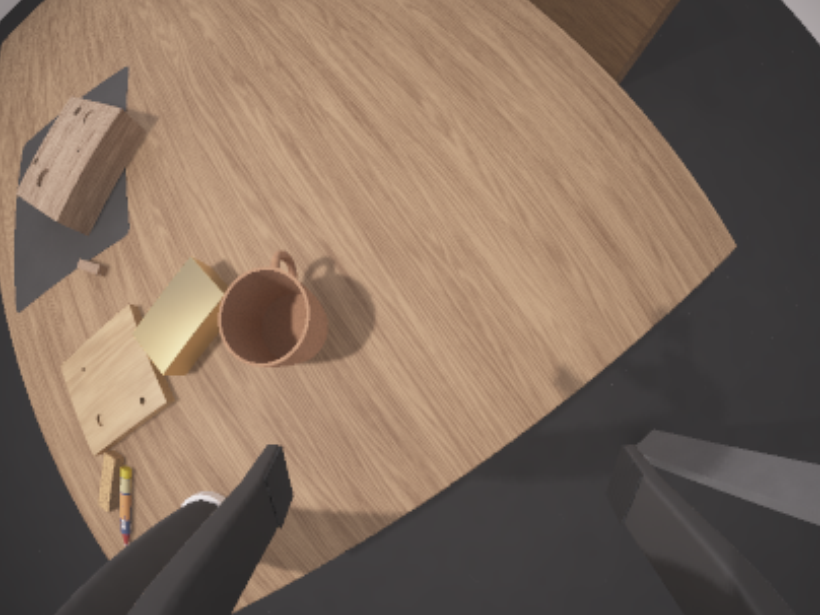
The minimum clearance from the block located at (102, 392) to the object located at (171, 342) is 1.1 cm.
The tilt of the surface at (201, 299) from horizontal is 1°.
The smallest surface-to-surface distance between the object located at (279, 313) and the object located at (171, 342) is 2.7 cm.
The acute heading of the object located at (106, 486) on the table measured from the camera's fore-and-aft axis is 24°.
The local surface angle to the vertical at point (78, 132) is 89°.
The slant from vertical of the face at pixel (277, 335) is 89°.
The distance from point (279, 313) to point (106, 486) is 36.2 cm.
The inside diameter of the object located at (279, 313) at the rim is 8.8 cm.
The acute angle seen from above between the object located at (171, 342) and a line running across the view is 47°.
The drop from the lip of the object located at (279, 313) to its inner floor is 9.8 cm.
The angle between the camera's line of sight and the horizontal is 81°.
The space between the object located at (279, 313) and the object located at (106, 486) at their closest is 27.5 cm.
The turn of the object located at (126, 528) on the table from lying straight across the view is 78°.
